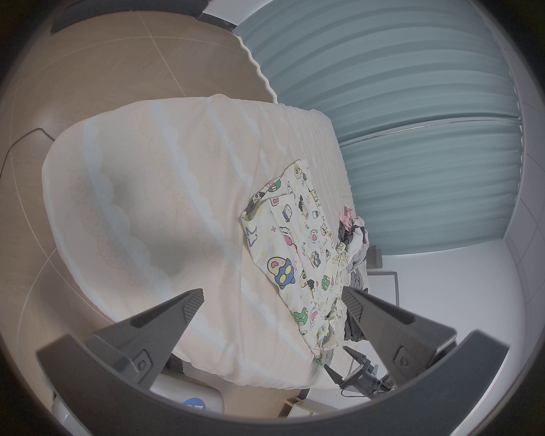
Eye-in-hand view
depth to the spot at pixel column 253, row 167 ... 22.2cm
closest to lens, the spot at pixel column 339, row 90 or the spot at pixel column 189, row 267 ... the spot at pixel column 189, row 267
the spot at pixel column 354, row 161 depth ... 130.9cm
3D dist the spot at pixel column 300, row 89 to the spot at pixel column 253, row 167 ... 147.9cm
